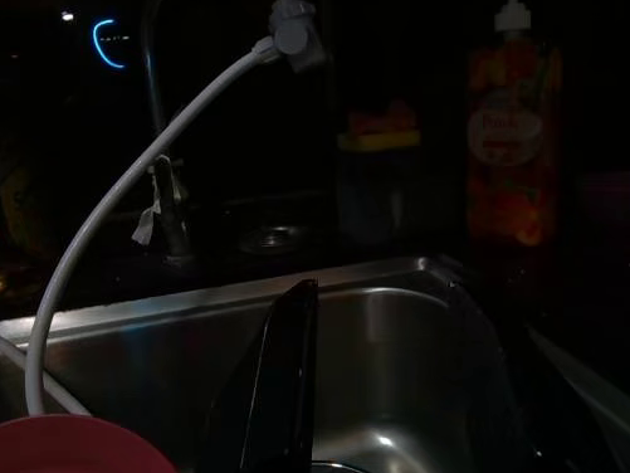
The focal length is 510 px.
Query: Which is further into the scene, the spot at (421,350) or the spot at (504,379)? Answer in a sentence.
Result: The spot at (421,350), it's more distant.
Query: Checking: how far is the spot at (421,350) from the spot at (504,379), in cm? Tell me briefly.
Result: About 42.8cm apart.
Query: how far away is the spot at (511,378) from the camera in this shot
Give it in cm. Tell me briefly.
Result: Around 7.4cm.
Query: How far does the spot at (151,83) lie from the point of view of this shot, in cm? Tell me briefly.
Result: 49.1cm or so.
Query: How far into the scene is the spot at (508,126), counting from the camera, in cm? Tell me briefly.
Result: Around 46.8cm.
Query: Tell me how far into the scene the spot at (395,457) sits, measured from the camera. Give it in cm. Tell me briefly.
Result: 49.3cm, roughly.
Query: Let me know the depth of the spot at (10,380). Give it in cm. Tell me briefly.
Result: 46.1cm or so.
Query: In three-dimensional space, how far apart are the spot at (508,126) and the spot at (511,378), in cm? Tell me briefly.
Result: ~44.1cm
